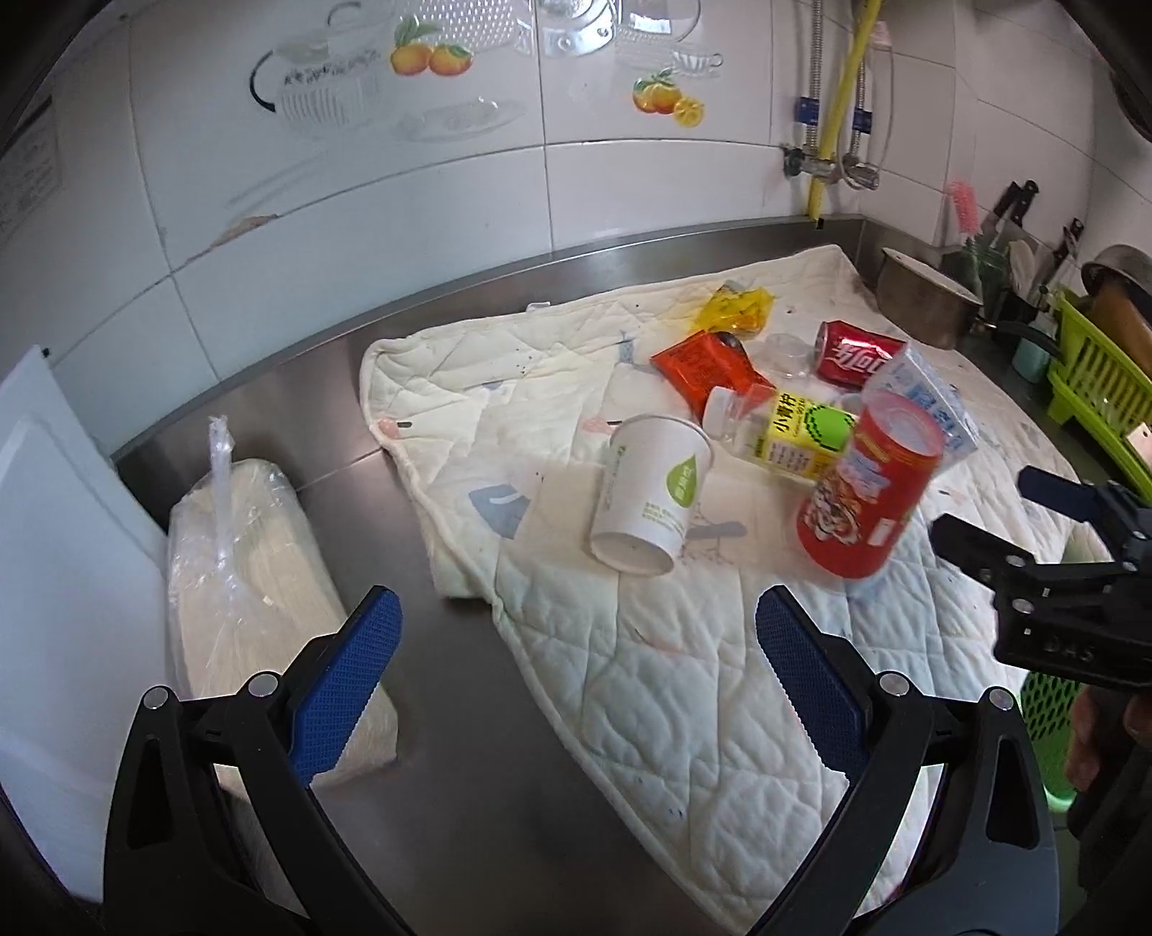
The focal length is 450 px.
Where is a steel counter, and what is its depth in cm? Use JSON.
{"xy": [447, 814], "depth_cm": 17.5}
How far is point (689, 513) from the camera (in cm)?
26.0
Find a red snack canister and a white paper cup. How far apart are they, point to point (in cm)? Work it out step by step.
Red snack canister: pixel (868, 490), depth: about 21.1 cm
White paper cup: pixel (649, 497), depth: about 24.7 cm
Gap across the image: about 12.3 cm
Depth gap = 24.7 - 21.1 = 3.6 cm
Distance = sqrt(gap across the image^2 + depth gap^2) = sqrt(12.3^2 + 3.6^2) = 12.8 cm
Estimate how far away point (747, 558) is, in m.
0.28
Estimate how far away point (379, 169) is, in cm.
25.6
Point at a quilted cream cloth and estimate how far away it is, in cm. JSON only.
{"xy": [649, 649], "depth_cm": 23.8}
